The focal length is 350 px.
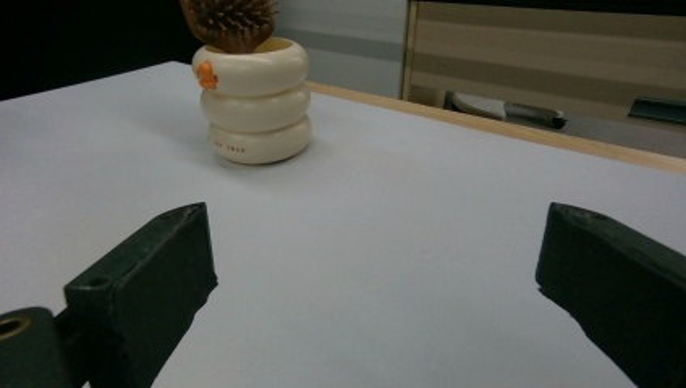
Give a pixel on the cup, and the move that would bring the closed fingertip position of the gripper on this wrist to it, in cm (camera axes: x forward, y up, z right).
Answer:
[253, 101], offset (18.6, 8.8, -8.4)

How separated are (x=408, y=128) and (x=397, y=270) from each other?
0.743ft

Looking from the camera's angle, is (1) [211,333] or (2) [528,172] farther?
(2) [528,172]

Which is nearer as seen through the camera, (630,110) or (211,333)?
(211,333)

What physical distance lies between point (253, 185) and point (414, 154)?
163mm

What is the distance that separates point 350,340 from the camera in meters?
0.184

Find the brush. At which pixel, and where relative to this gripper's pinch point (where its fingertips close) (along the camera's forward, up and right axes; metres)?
(230, 25), offset (0.193, 0.157, -0.106)

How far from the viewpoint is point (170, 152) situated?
1.173 ft

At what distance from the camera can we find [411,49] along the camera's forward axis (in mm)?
1440

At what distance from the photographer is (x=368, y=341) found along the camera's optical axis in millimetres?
183

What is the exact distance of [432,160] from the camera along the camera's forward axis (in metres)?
0.346

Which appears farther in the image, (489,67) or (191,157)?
(489,67)

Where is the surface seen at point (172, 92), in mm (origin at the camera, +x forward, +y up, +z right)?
(514, 150, -249)

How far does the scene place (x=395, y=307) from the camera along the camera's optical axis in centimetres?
20.1

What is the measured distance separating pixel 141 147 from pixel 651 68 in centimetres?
138.0

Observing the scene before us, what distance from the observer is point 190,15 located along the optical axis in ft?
0.987

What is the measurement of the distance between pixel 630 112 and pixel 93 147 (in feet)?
4.769

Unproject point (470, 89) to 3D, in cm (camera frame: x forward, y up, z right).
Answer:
(140.0, 42.1, 51.4)

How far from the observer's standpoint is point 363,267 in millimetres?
228
